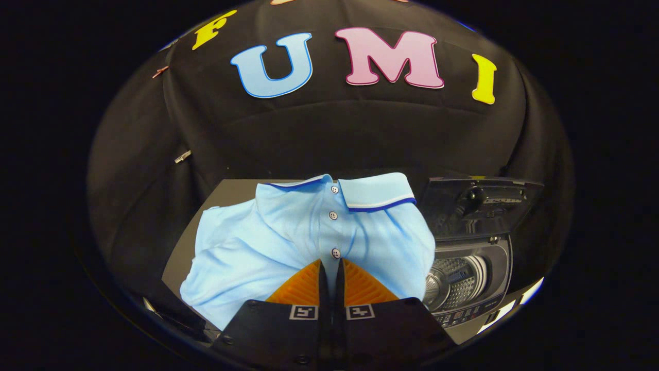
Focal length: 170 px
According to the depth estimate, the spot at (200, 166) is 85.8 cm from the camera.
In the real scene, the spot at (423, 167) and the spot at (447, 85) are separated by 47.7 cm, point to point.
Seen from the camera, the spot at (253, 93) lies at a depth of 51.1 cm.
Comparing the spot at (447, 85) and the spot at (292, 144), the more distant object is the spot at (292, 144).
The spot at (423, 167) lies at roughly 72.5 cm from the camera.
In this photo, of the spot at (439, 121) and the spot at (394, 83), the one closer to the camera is the spot at (394, 83).
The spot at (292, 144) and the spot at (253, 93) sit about 32.8 cm from each other.
